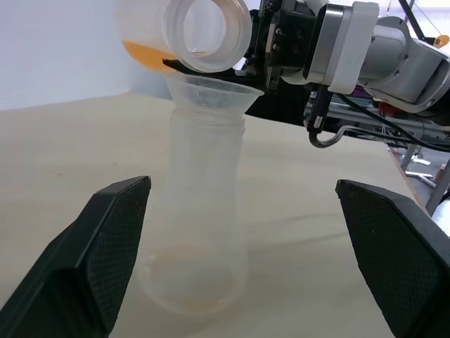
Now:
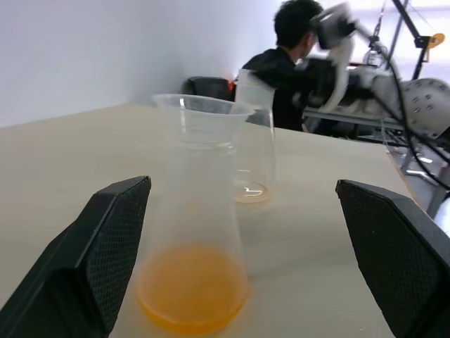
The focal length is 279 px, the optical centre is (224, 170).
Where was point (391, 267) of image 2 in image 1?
on the gripper
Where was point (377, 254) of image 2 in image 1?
on the gripper
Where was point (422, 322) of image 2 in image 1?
on the gripper
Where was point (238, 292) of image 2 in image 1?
[238, 284]
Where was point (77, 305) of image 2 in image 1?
on the gripper
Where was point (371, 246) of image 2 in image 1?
on the gripper
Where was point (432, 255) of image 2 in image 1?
on the gripper
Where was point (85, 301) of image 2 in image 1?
on the gripper
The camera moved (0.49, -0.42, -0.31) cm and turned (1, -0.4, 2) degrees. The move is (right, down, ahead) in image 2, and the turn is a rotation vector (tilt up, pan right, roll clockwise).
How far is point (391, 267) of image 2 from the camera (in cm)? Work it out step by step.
In image 1: it moves with the camera, so can't triangulate
Estimated depth ≈ 6.9 cm
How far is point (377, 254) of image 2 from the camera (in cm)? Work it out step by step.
In image 1: it moves with the camera, so can't triangulate
Estimated depth ≈ 7.5 cm
